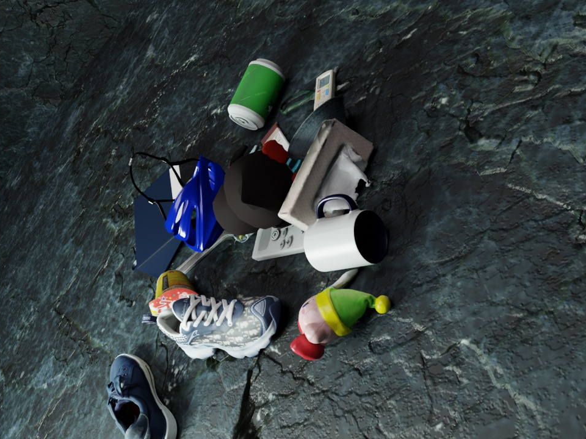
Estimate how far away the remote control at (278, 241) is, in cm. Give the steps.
Opposite edges: (253, 247), (303, 238)
Physical span across the view ~ 9.0 cm
Apparent span = sqrt((303 - 253)**2 + (247 - 238)**2) = 51 px
Focal length ~ 560 px
Depth = focal length * physical span / apparent span = 560 * 9.0 / 51 = 98.8 cm
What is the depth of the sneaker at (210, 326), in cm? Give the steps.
Opposite edges: (156, 323), (278, 323)
Physical span across the view ~ 21.1 cm
Apparent span = 278 - 156 = 122 px
Depth = focal length * physical span / apparent span = 560 * 21.1 / 122 = 96.9 cm
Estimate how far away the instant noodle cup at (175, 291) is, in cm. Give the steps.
Opposite edges: (148, 306), (190, 282)
Physical span across the view ~ 9.8 cm
Apparent span = sqrt((190 - 148)**2 + (306 - 282)**2) = 48 px
Depth = focal length * physical span / apparent span = 560 * 9.8 / 48 = 114.3 cm
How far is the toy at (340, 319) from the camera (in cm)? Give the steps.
Opposite edges: (296, 354), (383, 295)
Physical span across the view ~ 15.0 cm
Apparent span = sqrt((383 - 296)**2 + (354 - 295)**2) = 105 px
Depth = focal length * physical span / apparent span = 560 * 15.0 / 105 = 80.0 cm
